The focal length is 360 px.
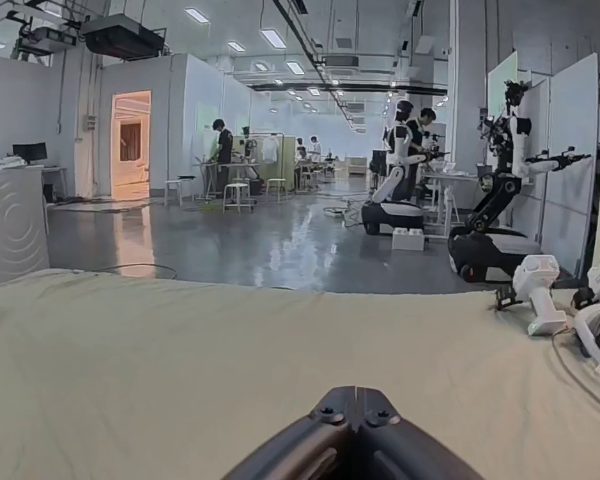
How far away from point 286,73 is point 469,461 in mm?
7609

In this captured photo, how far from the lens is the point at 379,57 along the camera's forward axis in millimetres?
6775

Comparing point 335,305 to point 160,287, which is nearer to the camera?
point 335,305

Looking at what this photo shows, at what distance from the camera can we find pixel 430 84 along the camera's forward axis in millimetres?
6303

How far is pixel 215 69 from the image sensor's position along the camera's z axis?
6.919 m

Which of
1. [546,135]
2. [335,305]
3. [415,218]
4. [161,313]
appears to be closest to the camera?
[161,313]

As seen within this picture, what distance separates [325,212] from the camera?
537.9 centimetres

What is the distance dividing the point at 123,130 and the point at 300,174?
152.07 inches

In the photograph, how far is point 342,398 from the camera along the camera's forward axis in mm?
97

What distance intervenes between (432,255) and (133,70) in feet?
22.247

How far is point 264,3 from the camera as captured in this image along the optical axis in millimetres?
6070

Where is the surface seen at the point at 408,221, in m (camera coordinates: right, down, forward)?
(1.174, -0.201, 3.808)

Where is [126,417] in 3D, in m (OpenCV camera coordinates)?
(-0.275, 0.267, 0.481)

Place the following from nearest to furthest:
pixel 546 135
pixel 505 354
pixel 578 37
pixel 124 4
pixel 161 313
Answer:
1. pixel 505 354
2. pixel 161 313
3. pixel 546 135
4. pixel 578 37
5. pixel 124 4

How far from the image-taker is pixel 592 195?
2.002 meters

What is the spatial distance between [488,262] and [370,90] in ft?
16.985

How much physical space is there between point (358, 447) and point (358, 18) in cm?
813.1

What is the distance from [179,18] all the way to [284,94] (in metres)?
2.850

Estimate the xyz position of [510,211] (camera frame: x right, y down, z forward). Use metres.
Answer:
(2.460, -0.337, 3.770)

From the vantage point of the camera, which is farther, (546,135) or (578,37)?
(578,37)

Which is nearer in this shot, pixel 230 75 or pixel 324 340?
pixel 324 340

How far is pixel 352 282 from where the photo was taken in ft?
8.456

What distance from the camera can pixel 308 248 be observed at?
3.593 metres
